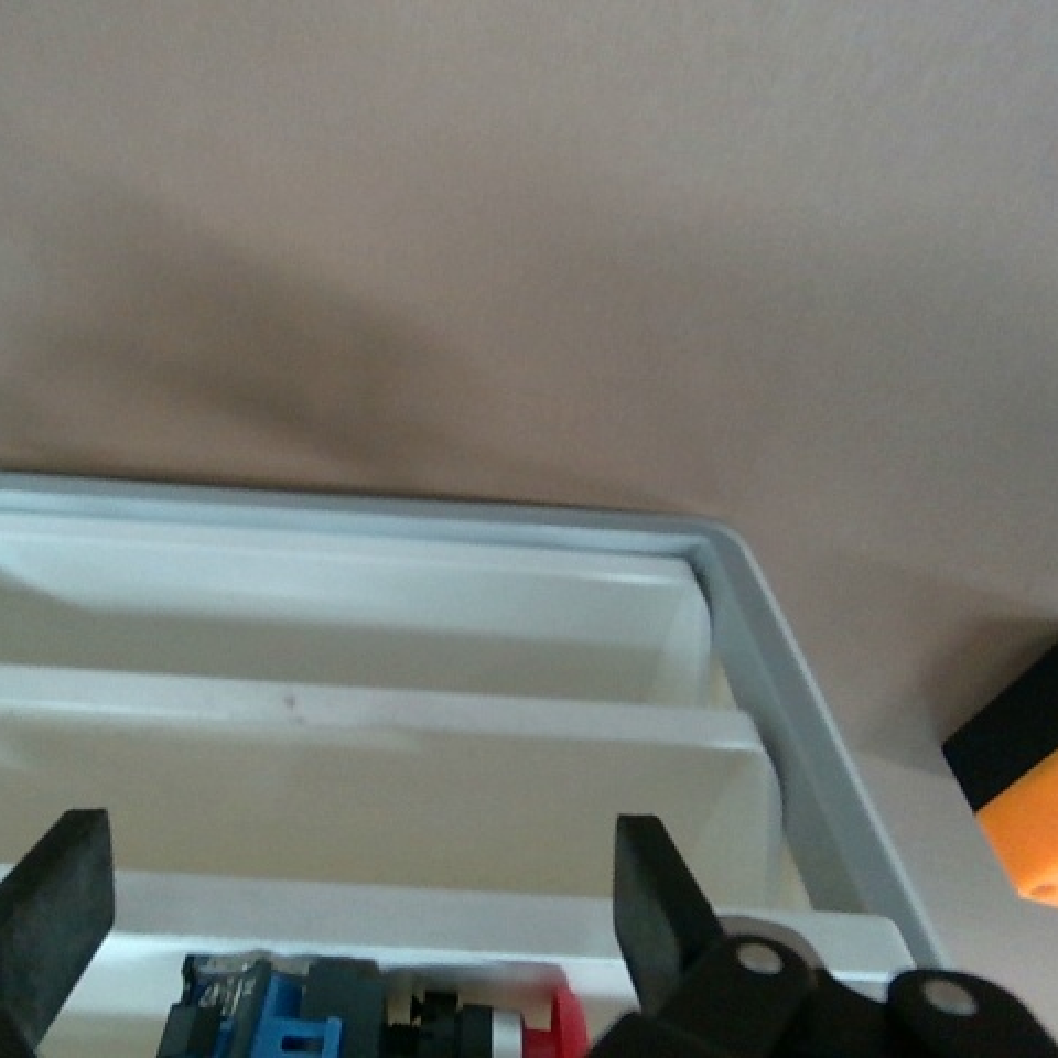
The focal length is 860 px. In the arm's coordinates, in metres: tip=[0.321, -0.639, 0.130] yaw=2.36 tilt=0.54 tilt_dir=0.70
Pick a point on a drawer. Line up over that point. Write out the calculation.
Drawer: at (300, 728)
Going straight down, the gripper lands at: (404, 472)
Gap right in the picture ≈ -0.022 m
Gap up in the picture ≈ -0.018 m
Picture right, in the arm's axes = (cos(yaw), sin(yaw)) = (cos(2.36), sin(2.36)) = (-0.710, 0.704)
Picture up, in the arm's axes = (-sin(yaw), cos(yaw)) = (-0.704, -0.710)
Move = gap right × picture right + gap up × picture up = -0.022 × (-0.710, 0.704) + (-0.018) × (-0.704, -0.710) = (0.028, -0.003) m
Target = tip + move = (0.321, -0.639) + (0.028, -0.003) = (0.349, -0.642) m
Distance to move = √(0.028² + (-0.003)²) = 0.028 m
Lined up already (within 0.02 m)? 0.028 ≥ 0.02, so no
